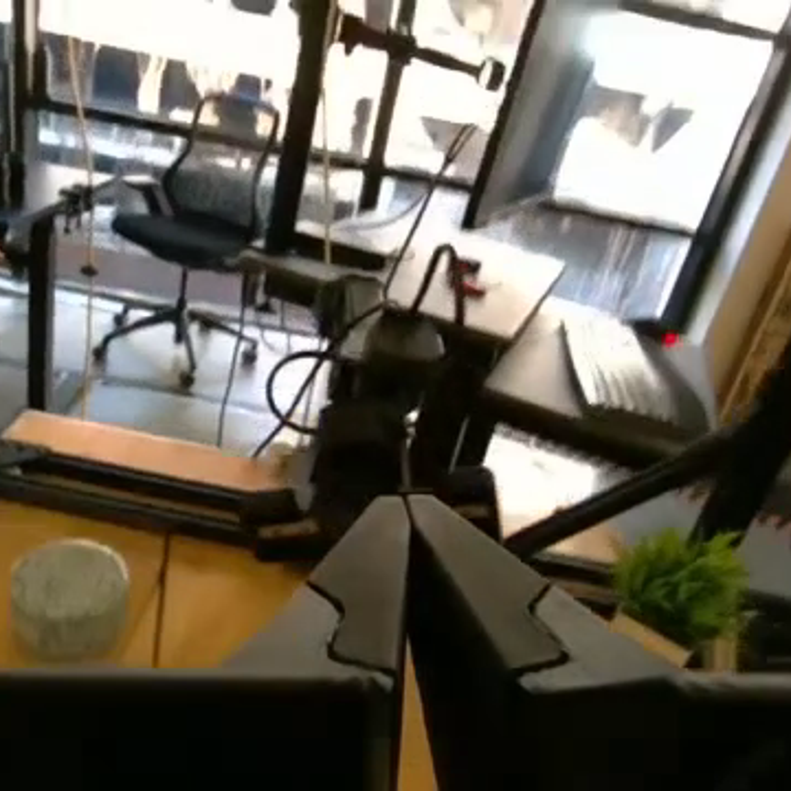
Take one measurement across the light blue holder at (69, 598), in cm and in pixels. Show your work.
True size ~ 5.9 cm
Opposite edges: (9, 600), (126, 600)
Apparent size = 126 - 9 = 117 px
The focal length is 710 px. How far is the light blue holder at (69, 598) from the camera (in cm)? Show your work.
Distance from the camera = focal length * true size / apparent size = 710 * 5.9 / 117 = 35.8 cm
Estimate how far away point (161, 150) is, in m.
3.25
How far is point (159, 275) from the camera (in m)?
3.16
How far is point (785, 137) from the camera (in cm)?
287.8
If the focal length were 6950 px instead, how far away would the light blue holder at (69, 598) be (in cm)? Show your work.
Distance from the camera = focal length * true size / apparent size = 6950 * 5.9 / 117 = 350.5 cm
